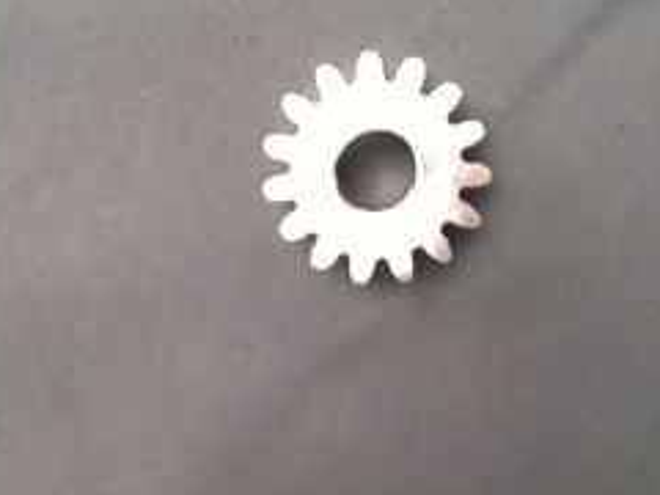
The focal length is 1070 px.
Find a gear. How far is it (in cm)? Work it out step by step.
Pixel: (361, 105)
Edge pixels: (335, 66), (414, 260)
Span in pixels = √((414 - 335)² + (260 - 66)²) = 209 px
Real span ≈ 3.7 cm
Distance = focal length · real span / span in pixels = 1070 · 3.7 / 209 = 18.9 cm
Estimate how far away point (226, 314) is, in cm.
22.5
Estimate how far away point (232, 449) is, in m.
0.23
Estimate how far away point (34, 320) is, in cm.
22.7
